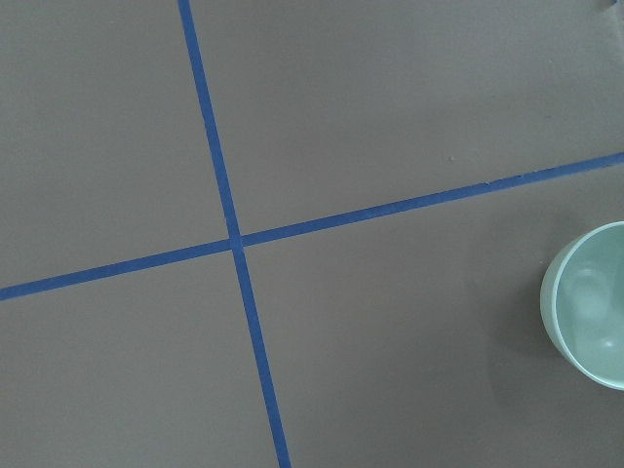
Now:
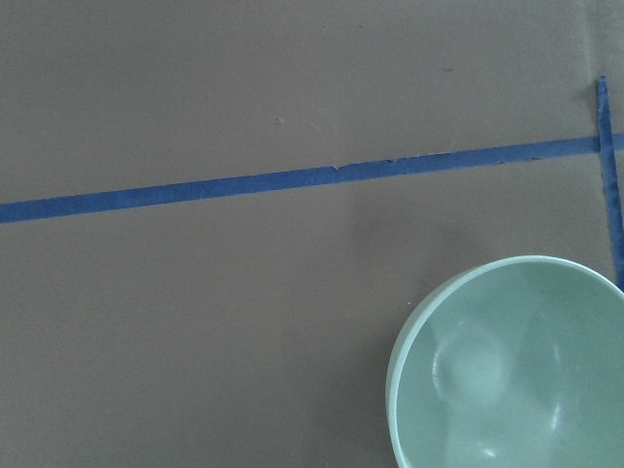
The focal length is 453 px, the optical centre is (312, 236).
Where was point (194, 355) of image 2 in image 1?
[416, 303]
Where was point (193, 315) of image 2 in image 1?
[413, 279]
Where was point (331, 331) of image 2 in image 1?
[495, 282]
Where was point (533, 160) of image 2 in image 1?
[608, 166]
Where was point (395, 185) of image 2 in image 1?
[524, 190]
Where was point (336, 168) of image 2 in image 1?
[488, 183]
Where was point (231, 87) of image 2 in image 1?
[421, 142]
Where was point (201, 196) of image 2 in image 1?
[410, 208]
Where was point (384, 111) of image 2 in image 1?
[512, 146]
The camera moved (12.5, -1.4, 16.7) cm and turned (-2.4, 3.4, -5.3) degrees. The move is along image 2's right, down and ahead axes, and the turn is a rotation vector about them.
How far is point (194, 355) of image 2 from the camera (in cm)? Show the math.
Same point in image 1: (416, 303)
Lens distortion: small
Corrected for the turn = (416, 303) rotated by (2.4, -3.4, 5.3) degrees = (382, 291)
Disparity in x = 382 - 194 = 188 px
Pixels from centre = 382 - 312 = 70 px
Depth = (focal length × move right - pixels from centre × move ahead) / disparity = (453 × 12.5 - 70 × 16.7) / 188 = (5662.5 - 1169) / 188 = 4493.5 / 188 = 23.9 cm
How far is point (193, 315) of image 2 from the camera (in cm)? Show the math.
Same point in image 1: (413, 279)
Lens distortion: small
Corrected for the turn = (413, 279) rotated by (2.4, -3.4, 5.3) degrees = (381, 267)
Disparity in x = 381 - 193 = 188 px
Pixels from centre = 381 - 312 = 69 px
Depth = (focal length × move right - pixels from centre × move ahead) / disparity = (453 × 12.5 - 69 × 16.7) / 188 = (5662.5 - 1152.3) / 188 = 4510.2 / 188 = 24.0 cm
